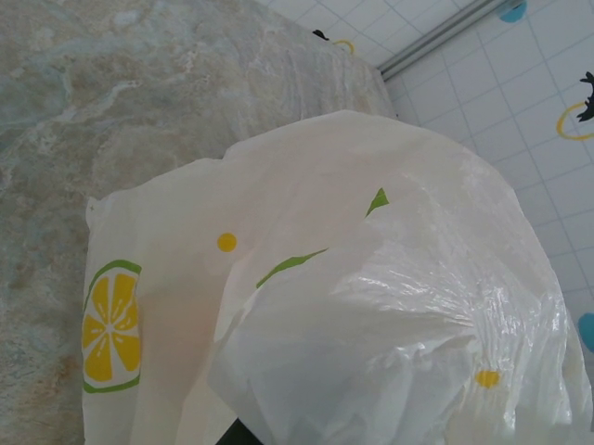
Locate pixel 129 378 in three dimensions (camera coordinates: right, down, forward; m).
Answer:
(-0.058, 0.054, 0.125)

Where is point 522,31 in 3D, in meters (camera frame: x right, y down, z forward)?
(0.439, -0.373, 0.695)

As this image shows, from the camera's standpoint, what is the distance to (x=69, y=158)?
264mm

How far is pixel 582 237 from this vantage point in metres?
0.654

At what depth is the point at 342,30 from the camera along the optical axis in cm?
69.0

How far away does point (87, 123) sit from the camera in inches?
11.13

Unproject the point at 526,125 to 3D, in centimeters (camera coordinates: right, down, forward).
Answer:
(44.9, -19.2, 70.0)

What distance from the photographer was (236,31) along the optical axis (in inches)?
18.41

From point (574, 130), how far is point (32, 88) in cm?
80.5

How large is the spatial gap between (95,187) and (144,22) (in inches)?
7.66

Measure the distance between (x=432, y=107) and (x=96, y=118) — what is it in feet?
2.357

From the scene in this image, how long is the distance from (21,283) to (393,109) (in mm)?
755

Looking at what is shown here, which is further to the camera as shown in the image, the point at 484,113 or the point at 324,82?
the point at 484,113

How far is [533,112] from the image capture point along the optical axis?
69.1cm

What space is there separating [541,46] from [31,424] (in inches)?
35.21

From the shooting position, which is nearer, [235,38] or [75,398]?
[75,398]

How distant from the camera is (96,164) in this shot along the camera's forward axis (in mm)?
277

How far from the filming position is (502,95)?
2.369ft

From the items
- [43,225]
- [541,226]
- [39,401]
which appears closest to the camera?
[39,401]

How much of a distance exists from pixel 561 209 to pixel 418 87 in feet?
1.278

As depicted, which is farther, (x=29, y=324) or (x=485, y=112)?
(x=485, y=112)

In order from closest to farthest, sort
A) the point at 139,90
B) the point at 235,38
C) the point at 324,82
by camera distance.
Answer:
the point at 139,90 → the point at 235,38 → the point at 324,82

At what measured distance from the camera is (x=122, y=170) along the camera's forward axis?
0.955 ft
